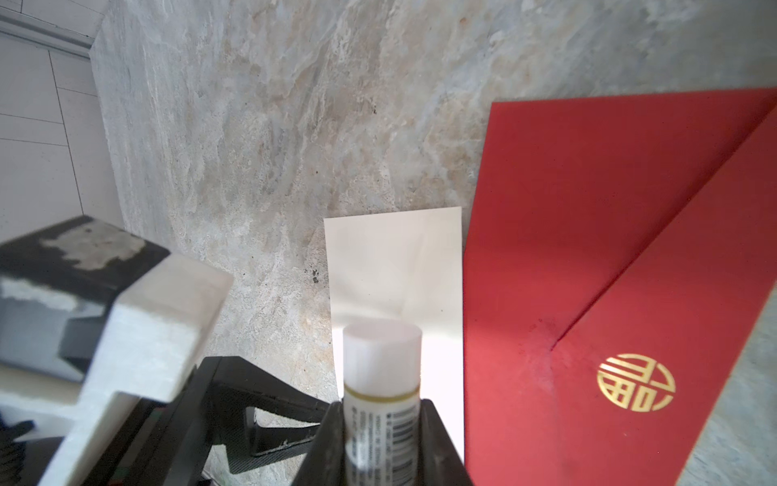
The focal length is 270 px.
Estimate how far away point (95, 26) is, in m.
0.483
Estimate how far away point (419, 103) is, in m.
0.163
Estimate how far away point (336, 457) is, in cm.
7.0
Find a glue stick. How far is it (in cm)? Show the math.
Location: (381, 345)
Edges: (343, 402), (419, 402)
Span in the image = 419 - 343 = 76 px
Physical span ≈ 2.2 cm
Distance from the camera = focal length · physical span / span in the image = 270 · 2.2 / 76 = 7.8 cm
